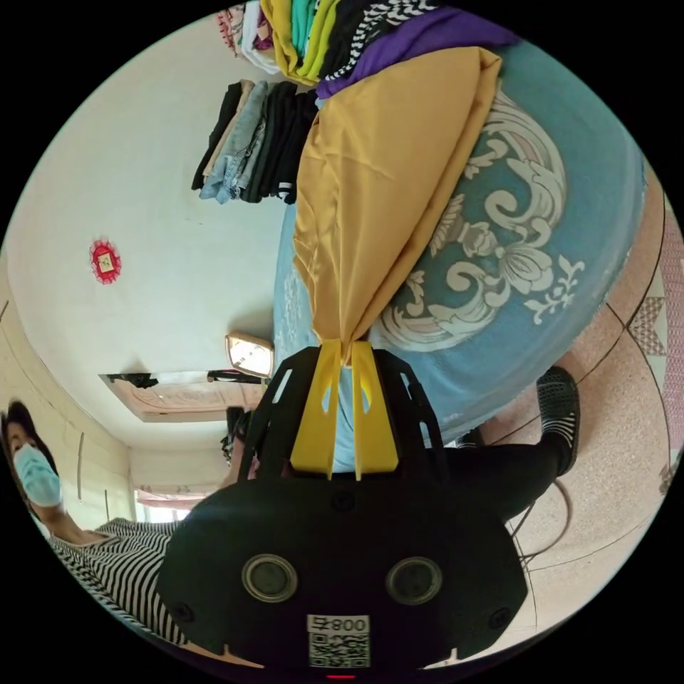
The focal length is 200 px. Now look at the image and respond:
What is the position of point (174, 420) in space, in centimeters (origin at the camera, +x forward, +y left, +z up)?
(193.8, 222.2, -92.1)

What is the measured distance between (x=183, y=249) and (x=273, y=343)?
848mm

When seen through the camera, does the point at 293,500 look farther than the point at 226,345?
No

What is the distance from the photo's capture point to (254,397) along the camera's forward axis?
7.479 feet

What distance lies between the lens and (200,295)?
1.05 meters

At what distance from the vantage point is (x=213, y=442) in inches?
104.21

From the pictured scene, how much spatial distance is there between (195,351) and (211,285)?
63.6 centimetres

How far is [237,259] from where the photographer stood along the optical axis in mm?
982

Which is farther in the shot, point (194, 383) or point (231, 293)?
point (194, 383)

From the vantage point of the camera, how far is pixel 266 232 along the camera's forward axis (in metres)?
0.93

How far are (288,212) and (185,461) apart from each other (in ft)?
12.61

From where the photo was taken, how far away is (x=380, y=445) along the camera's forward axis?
2.60 inches

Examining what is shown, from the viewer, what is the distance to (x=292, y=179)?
44.7 cm

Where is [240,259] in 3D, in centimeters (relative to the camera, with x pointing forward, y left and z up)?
(98.9, 60.2, 51.2)

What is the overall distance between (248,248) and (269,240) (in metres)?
0.13

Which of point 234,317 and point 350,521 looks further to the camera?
point 234,317

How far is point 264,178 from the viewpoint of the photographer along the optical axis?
436 mm

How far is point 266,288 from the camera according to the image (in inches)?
46.46

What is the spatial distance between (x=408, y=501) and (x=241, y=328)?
4.992 feet

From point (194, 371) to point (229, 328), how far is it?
25.42 inches

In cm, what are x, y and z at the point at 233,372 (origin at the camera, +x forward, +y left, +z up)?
(165.4, 102.3, -21.3)

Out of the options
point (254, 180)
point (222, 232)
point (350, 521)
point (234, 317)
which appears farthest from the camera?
point (234, 317)

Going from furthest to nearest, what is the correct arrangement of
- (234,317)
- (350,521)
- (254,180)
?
(234,317)
(254,180)
(350,521)
